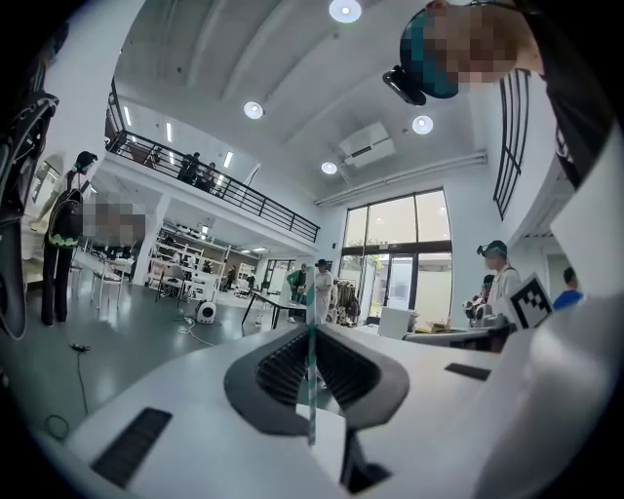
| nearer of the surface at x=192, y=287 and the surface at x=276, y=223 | The surface at x=192, y=287. |
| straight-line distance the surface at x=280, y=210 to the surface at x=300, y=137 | 2.65 m. |
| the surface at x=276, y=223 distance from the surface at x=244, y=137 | 3.28 m. |
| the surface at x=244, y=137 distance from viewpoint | 4.07 m. |
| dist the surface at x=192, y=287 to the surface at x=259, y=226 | 2.50 m. |
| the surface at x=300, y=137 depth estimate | 4.28 m. |
